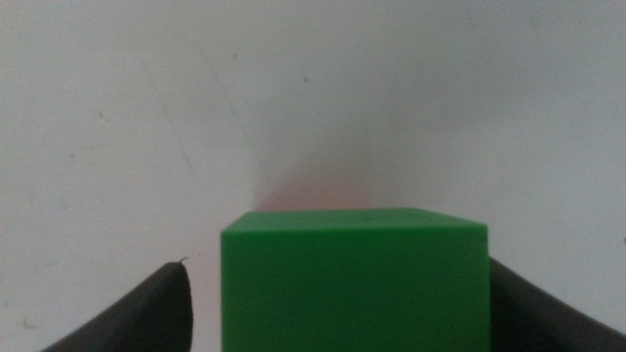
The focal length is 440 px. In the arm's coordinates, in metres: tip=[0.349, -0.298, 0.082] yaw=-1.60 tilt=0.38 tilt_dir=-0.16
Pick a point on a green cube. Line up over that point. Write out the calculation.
Green cube: pixel (354, 279)
Going straight down, the gripper lands at: (331, 284)
Offset right in the image ≈ 0.003 m
Offset up in the image ≈ 0.008 m
Image right, in the arm's axes = (cos(yaw), sin(yaw)) = (cos(-1.60), sin(-1.60)) = (-0.029, -1.000)
Image up, in the arm's axes = (-sin(yaw), cos(yaw)) = (1.000, -0.029)
Move = offset right · image right + offset up · image up = 0.003 · (-0.029, -1.000) + 0.008 · (1.000, -0.029) = (0.008, -0.003) m
Target = tip + move = (0.349, -0.298) + (0.008, -0.003) = (0.357, -0.301) m
Length of the move = √(0.008² + (-0.003)²) = 0.009 m
Lined up before the move (within 0.02 m)? 0.009 < 0.02, so yes
